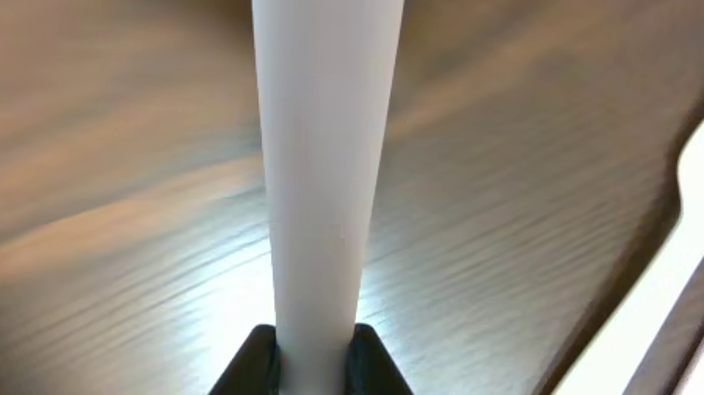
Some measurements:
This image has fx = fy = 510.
Distance from camera to pixel column 309, row 329: does it exceed 2 in? Return a boolean.
True
Distance from camera to pixel column 251, row 348: does it exceed 6 in? Return a boolean.
False
Distance from camera to pixel column 695, row 295: does it exceed 10 in? Return a boolean.
False
Distance from camera to pixel column 319, row 323: does it exceed 2 in? Return a boolean.
True
Distance from camera to pixel column 234, row 97: does it exceed 4 in? Return a boolean.
True
Distance from camera to pixel column 664, row 76: does it exceed 10 in? Return a boolean.
False
